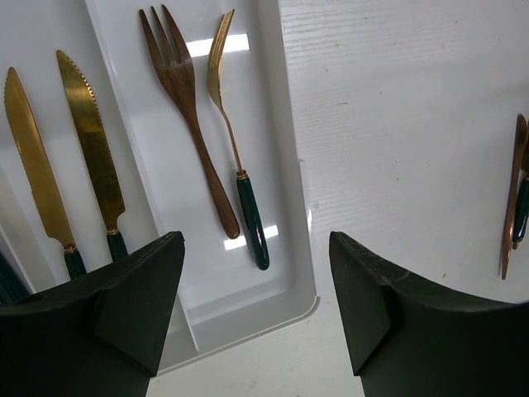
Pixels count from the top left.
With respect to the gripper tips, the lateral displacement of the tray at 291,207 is 2.7 centimetres to the right.
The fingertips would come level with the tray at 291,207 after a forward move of 8.7 centimetres.
